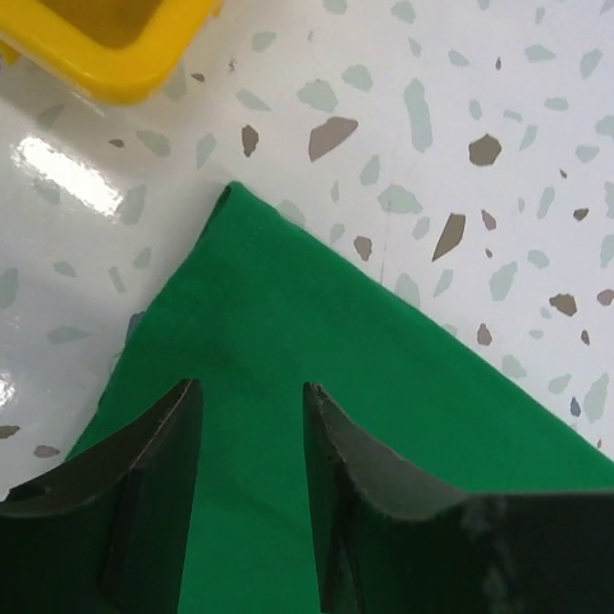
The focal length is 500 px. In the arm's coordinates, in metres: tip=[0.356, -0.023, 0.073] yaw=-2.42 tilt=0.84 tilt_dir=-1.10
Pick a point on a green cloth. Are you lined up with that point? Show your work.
Green cloth: pixel (262, 314)
Going straight down, the gripper lands at: (216, 364)
Gap right in the image ~ 0.019 m
Gap up in the image ~ 0.020 m
Image right, in the arm's axes = (cos(yaw), sin(yaw)) = (cos(-2.42), sin(-2.42)) = (-0.751, -0.661)
Image up, in the arm's axes = (-sin(yaw), cos(yaw)) = (0.661, -0.751)
Move = gap right * image right + gap up * image up = 0.019 * (-0.751, -0.661) + 0.020 * (0.661, -0.751) = (-0.001, -0.028) m
Target = tip + move = (0.356, -0.023) + (-0.001, -0.028) = (0.355, -0.051) m
Distance to move = sqrt((-0.001)**2 + (-0.028)**2) = 0.028 m
Lined up (within 0.02 m)? 0.028 >= 0.02, so no
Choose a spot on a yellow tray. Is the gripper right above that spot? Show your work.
Yellow tray: pixel (134, 64)
Going straight down, the gripper lands at: (216, 364)
Gap right in the image ~ -0.033 m
Gap up in the image ~ 0.091 m
Image right, in the arm's axes = (cos(yaw), sin(yaw)) = (cos(-2.42), sin(-2.42)) = (-0.751, -0.661)
Image up, in the arm's axes = (-sin(yaw), cos(yaw)) = (0.661, -0.751)
Move = gap right * image right + gap up * image up = -0.033 * (-0.751, -0.661) + 0.091 * (0.661, -0.751) = (0.085, -0.047) m
Target = tip + move = (0.356, -0.023) + (0.085, -0.047) = (0.441, -0.070) m
Distance to move = sqrt(0.085**2 + (-0.047)**2) = 0.097 m
Lined up (within 0.02 m)? 0.097 >= 0.02, so no
